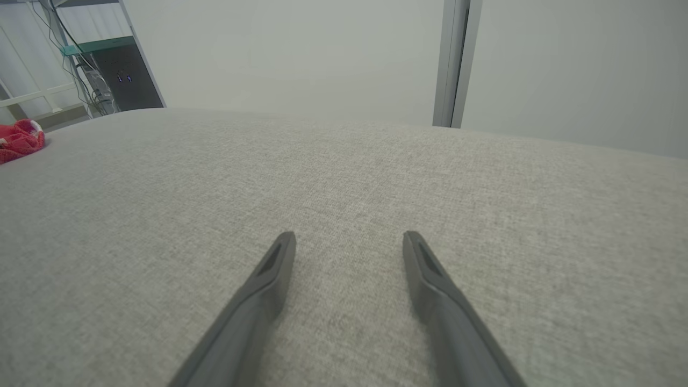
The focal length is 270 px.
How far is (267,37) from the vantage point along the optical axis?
62.3 cm

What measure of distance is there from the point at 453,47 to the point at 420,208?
0.462 metres

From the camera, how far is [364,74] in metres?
0.576

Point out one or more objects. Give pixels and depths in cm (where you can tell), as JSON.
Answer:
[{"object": "garment", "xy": [19, 140]}, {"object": "grey post", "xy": [454, 62], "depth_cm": 47.9}, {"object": "dark equipment rack", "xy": [113, 75], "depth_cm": 159.5}]

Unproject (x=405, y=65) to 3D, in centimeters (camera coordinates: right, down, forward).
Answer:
(12.4, -30.1, 53.0)

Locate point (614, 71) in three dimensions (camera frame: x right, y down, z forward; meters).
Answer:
(0.408, -0.217, 0.376)

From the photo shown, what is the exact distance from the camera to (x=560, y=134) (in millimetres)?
459

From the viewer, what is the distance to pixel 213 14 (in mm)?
648

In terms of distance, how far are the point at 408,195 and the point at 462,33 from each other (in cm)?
45.2

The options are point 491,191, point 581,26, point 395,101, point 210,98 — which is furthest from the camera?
point 210,98

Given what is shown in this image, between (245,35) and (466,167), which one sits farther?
(245,35)

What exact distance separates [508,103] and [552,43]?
0.103 metres

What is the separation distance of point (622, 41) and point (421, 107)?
317 mm

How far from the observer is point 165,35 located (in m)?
0.757

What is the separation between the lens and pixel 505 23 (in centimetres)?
40.8

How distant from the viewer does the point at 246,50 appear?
67.0 cm

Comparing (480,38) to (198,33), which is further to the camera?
(198,33)

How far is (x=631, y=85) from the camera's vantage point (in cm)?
37.5
